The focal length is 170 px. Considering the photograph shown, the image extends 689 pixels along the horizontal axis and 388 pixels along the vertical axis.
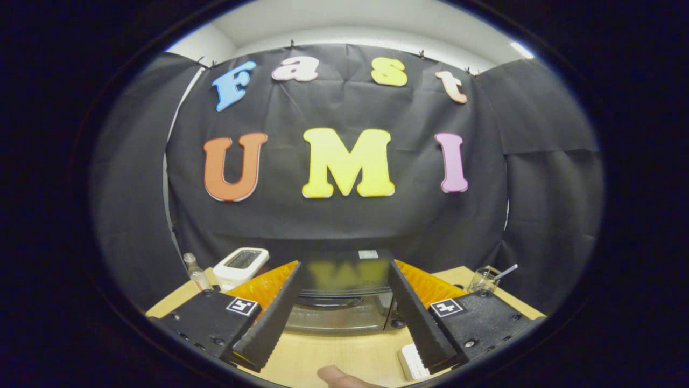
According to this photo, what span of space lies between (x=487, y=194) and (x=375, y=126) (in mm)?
712

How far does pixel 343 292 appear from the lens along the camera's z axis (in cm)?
26.6

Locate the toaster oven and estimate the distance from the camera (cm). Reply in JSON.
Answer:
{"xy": [345, 296], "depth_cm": 25.5}

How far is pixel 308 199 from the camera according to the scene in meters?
0.644

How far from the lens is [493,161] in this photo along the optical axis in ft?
2.304

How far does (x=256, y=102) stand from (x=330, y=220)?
2.299 feet

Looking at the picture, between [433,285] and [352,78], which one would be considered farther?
[352,78]

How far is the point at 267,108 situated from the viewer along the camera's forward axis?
607mm

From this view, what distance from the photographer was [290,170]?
634 millimetres

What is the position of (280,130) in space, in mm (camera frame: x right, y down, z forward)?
(-281, -306, 623)

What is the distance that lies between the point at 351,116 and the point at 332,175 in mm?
298

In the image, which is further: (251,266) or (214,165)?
(214,165)

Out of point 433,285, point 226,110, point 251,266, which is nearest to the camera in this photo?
point 433,285

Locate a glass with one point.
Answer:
(483, 279)

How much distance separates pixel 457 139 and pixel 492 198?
429mm

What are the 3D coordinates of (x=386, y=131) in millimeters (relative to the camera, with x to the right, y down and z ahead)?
(152, -307, 661)

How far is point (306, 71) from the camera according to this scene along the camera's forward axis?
598mm

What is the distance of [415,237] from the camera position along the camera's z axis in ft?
2.202

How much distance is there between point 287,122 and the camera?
24.56 inches
